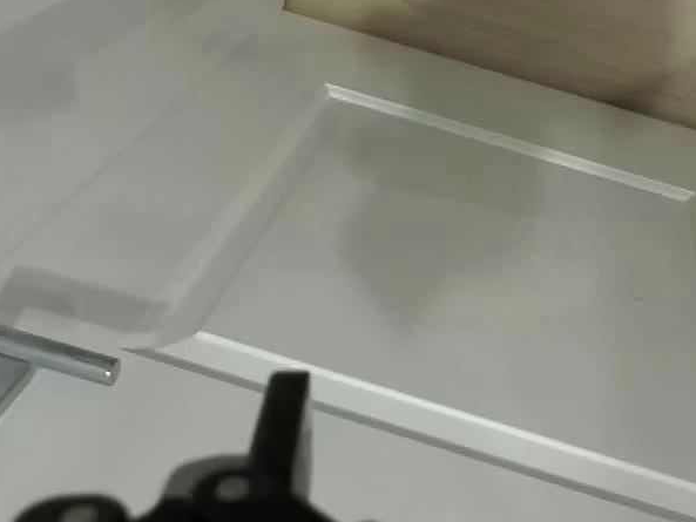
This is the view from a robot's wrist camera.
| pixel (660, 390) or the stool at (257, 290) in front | no stool visible |
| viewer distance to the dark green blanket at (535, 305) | not in frame |
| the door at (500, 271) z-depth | 83 centimetres |
